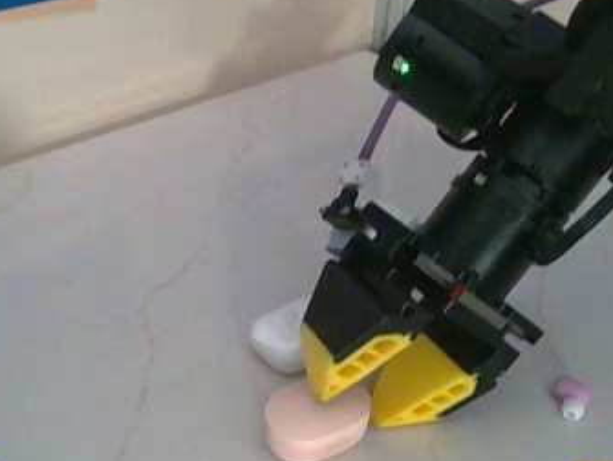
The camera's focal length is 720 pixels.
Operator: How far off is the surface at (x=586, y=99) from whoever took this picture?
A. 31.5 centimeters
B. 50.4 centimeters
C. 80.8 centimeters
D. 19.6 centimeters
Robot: A
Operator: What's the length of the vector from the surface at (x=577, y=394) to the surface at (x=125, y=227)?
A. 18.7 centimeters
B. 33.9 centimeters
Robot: B
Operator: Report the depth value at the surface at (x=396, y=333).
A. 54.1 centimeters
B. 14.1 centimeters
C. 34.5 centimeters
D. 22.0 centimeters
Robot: C
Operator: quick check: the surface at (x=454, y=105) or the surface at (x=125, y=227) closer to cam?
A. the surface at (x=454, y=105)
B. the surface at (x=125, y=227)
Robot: A
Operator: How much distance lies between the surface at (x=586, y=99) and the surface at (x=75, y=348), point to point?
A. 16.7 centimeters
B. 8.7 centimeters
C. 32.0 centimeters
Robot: C
